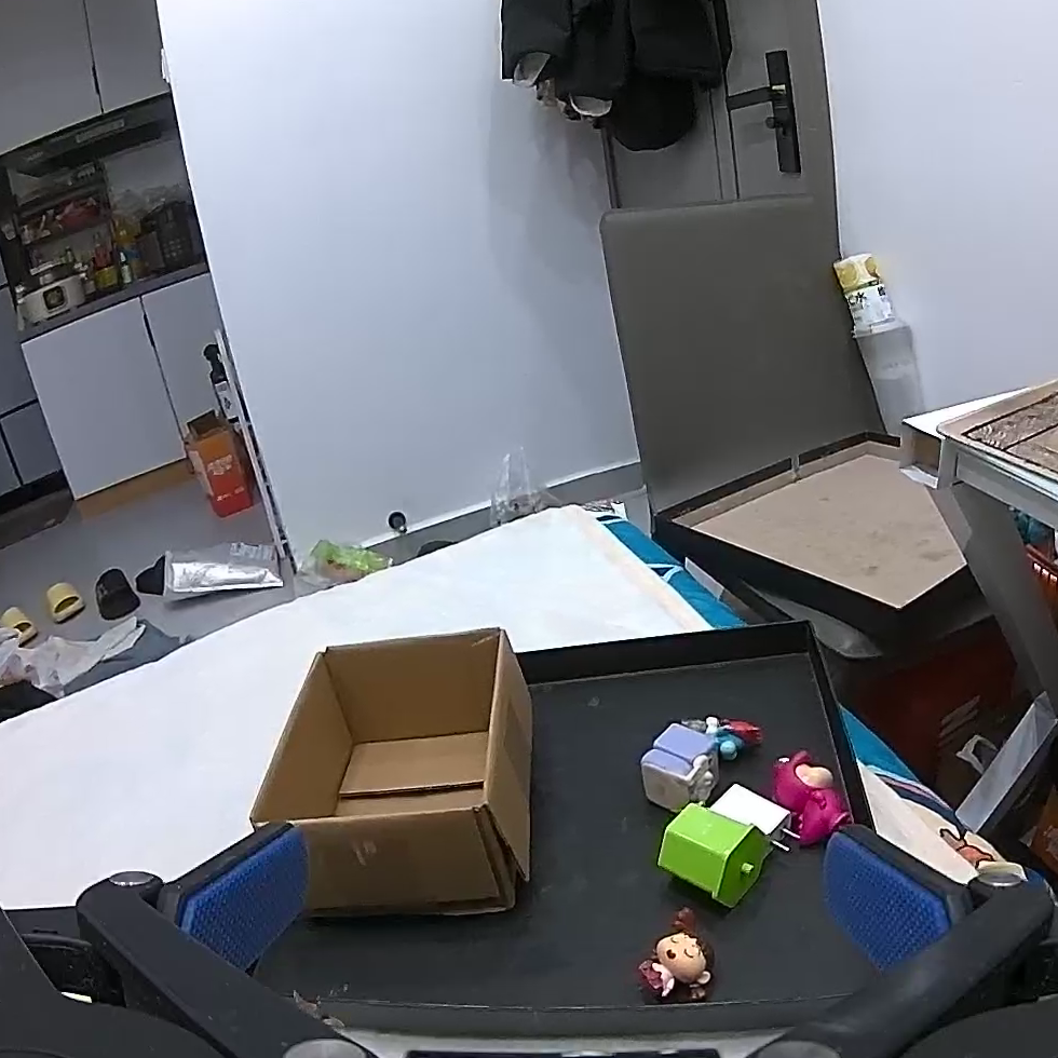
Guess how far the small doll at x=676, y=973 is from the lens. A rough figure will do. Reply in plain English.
About 17 inches from the camera.
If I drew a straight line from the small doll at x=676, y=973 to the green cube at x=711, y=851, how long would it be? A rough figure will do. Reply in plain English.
It's about 3 inches.
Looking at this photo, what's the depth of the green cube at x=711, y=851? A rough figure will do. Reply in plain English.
18 inches.
